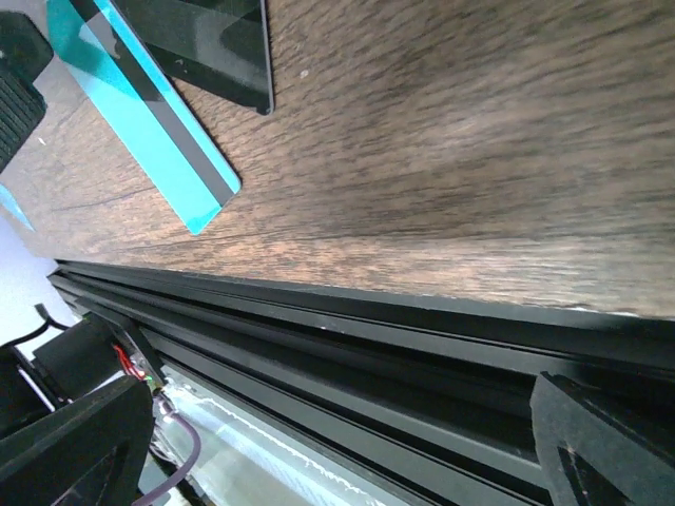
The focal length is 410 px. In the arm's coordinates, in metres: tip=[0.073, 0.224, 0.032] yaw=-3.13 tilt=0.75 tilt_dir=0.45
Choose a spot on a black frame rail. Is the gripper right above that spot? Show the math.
Black frame rail: at (406, 387)
Spot straight below the gripper: (421, 315)
Offset right in the image ≈ 0.002 m
Offset up in the image ≈ -0.032 m
Image right, in the arm's axes = (cos(yaw), sin(yaw)) = (cos(-3.13), sin(-3.13)) = (-1.000, -0.012)
Image up, in the arm's axes = (-sin(yaw), cos(yaw)) = (0.012, -1.000)
Move = offset right · image right + offset up · image up = 0.002 · (-1.000, -0.012) + (-0.032) · (0.012, -1.000) = (-0.002, 0.032) m
Goal = tip + move = (0.073, 0.224) + (-0.002, 0.032) = (0.071, 0.256) m
Length of the move = √((-0.002)² + 0.032²) = 0.032 m
Lined up (within 0.02 m)? 0.032 ≥ 0.02, so no
